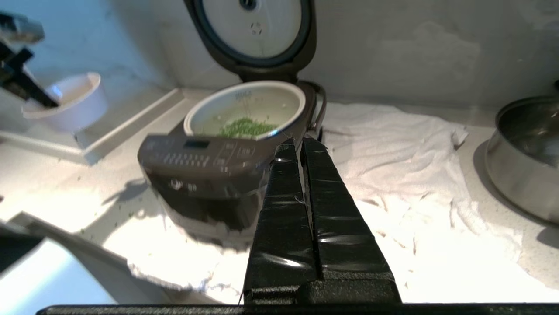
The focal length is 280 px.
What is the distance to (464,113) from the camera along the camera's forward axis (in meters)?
0.69

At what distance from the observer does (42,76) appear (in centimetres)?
71.1

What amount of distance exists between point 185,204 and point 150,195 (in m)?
0.29

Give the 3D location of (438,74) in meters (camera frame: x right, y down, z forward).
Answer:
(0.375, -0.205, 0.672)

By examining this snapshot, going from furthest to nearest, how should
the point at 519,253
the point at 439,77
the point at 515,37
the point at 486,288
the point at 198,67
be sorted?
the point at 198,67 > the point at 439,77 > the point at 515,37 > the point at 519,253 > the point at 486,288

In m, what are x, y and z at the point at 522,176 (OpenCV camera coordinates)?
(0.381, 0.026, 0.445)

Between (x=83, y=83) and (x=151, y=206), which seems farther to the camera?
(x=151, y=206)

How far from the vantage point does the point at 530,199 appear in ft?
1.47

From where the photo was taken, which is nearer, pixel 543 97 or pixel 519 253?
pixel 519 253

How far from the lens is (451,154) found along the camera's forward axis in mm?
596

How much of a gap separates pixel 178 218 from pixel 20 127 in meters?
0.91

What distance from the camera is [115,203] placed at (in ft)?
2.19

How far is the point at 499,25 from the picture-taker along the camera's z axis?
0.57 m

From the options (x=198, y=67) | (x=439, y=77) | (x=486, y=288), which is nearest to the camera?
(x=486, y=288)

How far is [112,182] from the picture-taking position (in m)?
0.73

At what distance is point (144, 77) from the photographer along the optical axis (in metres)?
0.95

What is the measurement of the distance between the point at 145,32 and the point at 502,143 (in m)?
1.01

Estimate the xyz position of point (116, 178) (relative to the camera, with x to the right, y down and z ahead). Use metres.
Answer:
(-0.434, 0.048, 0.744)

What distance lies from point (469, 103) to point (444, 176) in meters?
0.25

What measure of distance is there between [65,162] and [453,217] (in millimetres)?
1028

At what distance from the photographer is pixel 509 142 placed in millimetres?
453

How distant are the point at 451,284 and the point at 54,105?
0.67m

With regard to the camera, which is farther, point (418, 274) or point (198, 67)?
point (198, 67)
